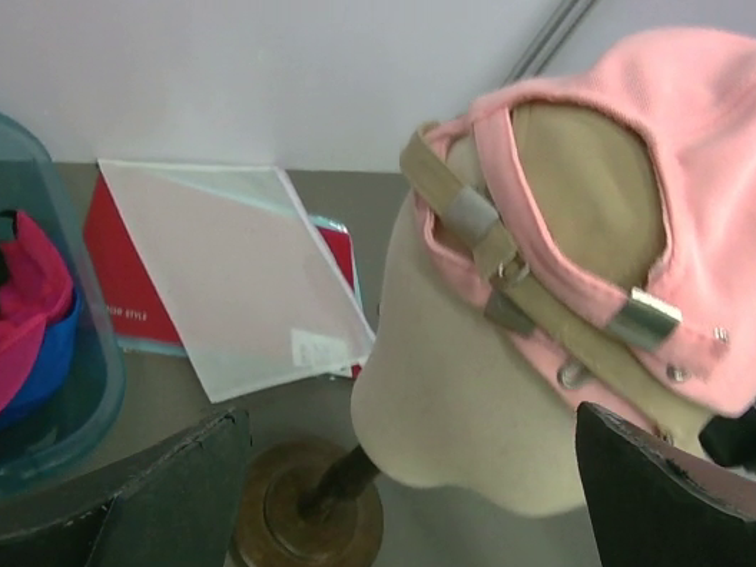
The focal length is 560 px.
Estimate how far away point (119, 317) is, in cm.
53.8
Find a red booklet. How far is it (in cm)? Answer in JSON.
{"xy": [143, 325], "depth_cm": 54.7}
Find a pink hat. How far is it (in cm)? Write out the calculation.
Position in the image: (740, 129)
Edge pixels: (591, 70), (730, 414)
Size in the image = sqrt((730 - 591)^2 + (414 - 70)^2) = 371 px
Actual size ≈ 14.3 cm
Depth = focal length * actual size / size in the image = 560 * 14.3 / 371 = 21.6 cm
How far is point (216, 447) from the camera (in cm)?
12.5
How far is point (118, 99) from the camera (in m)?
0.59
